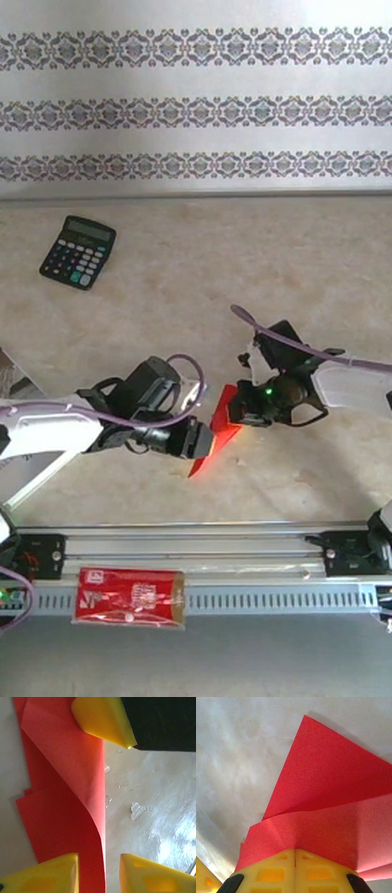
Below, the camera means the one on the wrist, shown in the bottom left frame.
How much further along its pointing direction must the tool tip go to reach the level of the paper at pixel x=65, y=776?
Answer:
3.0 cm
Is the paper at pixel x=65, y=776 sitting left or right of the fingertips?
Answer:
left
